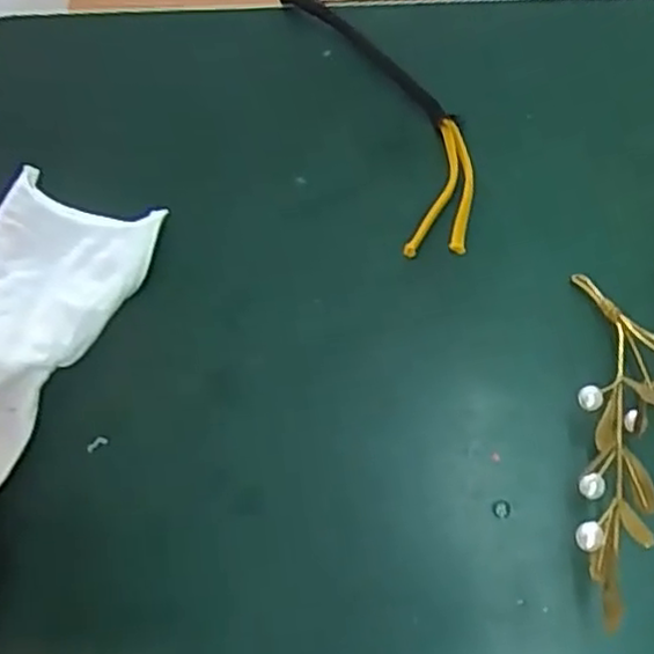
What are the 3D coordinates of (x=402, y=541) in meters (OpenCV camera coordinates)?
(0.034, 0.094, 0.350)

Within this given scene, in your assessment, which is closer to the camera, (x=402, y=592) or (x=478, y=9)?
(x=402, y=592)

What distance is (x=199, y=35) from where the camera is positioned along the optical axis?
1.507 ft

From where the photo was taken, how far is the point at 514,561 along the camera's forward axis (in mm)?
337

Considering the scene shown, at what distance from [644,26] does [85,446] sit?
356mm

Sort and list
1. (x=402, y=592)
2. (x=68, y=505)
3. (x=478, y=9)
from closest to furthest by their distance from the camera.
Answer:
(x=402, y=592), (x=68, y=505), (x=478, y=9)

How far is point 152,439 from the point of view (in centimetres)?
38.5

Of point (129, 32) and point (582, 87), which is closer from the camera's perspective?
point (582, 87)

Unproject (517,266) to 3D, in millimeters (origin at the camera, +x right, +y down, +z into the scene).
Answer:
(94, -30, 379)

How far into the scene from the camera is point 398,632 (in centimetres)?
33.8

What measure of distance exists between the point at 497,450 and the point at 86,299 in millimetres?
203

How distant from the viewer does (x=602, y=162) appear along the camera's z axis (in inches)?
15.12

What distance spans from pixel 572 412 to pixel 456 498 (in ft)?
0.218

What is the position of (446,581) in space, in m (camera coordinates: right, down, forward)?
(0.053, 0.110, 0.341)

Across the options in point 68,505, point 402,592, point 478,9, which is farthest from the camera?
point 478,9

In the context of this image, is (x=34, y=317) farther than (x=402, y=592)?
Yes

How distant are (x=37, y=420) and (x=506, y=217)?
0.237 metres

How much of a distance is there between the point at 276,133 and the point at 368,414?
0.157 metres

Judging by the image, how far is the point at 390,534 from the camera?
35.2 cm

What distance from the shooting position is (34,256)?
409 mm

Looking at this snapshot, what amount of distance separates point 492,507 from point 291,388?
0.353 feet

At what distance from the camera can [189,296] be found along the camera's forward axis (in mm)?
407

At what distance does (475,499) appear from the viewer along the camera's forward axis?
0.351 metres
